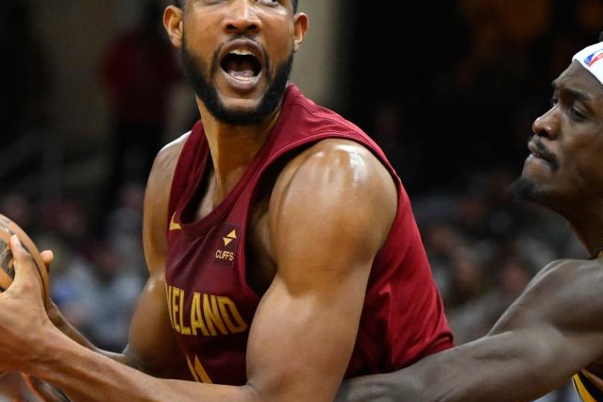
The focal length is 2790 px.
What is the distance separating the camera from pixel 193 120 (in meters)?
25.0

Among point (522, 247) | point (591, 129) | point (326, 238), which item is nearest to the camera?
point (326, 238)

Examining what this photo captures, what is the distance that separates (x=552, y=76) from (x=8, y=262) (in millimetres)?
16845

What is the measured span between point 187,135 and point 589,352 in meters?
1.54

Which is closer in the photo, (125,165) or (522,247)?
(522,247)

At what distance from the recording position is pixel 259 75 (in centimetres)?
694

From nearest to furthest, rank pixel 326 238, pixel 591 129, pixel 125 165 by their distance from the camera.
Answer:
pixel 326 238, pixel 591 129, pixel 125 165

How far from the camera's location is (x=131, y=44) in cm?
2440

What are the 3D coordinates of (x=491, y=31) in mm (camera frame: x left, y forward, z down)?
(-1776, 26092, -1586)

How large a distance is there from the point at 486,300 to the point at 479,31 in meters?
9.19

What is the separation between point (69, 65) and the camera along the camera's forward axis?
30.2 metres

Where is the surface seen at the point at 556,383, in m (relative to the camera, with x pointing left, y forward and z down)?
(-0.62, 6.83, 0.45)

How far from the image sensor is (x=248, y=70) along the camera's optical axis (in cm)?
699

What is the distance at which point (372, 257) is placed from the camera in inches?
257

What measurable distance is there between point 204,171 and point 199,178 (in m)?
0.07

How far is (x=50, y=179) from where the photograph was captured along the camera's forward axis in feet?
91.0

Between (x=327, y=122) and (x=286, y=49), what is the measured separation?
216 millimetres

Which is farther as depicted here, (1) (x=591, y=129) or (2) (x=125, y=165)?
(2) (x=125, y=165)

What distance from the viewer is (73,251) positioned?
22.3 meters

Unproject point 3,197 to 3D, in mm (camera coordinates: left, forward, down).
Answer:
(2854, 26678, -32)

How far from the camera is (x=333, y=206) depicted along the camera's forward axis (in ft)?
21.0

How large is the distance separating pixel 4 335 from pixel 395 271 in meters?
1.23

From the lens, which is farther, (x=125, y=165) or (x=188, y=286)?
(x=125, y=165)
